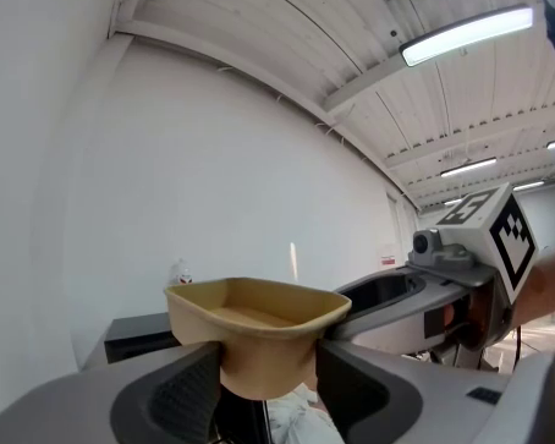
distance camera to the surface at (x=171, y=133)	0.877 meters.
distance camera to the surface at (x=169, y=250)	0.726 meters.
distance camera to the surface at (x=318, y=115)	1.919 meters.
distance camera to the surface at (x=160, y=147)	0.819 meters.
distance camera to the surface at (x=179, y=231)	0.781 meters.
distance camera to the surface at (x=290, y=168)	1.488 meters.
